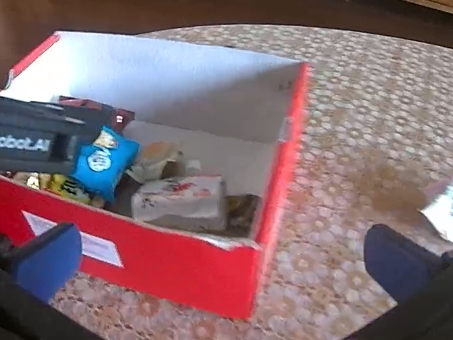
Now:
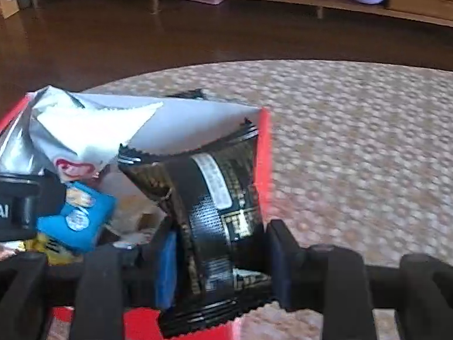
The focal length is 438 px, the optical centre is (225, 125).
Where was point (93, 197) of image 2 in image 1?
[117, 140]
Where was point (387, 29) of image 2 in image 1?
[414, 18]
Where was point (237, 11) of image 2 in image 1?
out of view
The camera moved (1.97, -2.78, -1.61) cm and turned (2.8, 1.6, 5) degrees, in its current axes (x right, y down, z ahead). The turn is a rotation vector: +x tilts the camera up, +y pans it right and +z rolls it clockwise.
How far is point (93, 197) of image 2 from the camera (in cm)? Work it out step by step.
Same point in image 1: (117, 140)
Lens distortion: too large to triangulate
Depth ≈ 40.3 cm
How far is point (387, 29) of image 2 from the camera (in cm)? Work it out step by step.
Same point in image 1: (414, 18)
Lens distortion: too large to triangulate
Depth ≈ 178.9 cm
